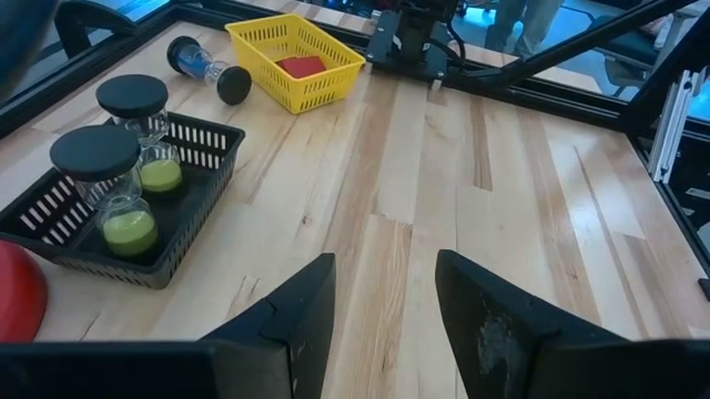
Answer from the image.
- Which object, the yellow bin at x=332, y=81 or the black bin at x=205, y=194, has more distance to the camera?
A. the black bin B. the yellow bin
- B. the yellow bin
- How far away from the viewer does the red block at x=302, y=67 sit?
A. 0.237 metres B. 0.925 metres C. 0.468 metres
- C. 0.468 metres
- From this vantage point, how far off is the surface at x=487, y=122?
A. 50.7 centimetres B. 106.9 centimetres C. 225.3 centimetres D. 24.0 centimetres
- A. 50.7 centimetres
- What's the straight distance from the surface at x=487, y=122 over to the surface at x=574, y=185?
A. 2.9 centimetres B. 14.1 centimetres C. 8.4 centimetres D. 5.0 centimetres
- B. 14.1 centimetres
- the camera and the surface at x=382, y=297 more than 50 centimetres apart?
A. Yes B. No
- B. No
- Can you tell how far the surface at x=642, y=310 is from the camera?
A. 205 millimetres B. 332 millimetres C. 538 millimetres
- B. 332 millimetres
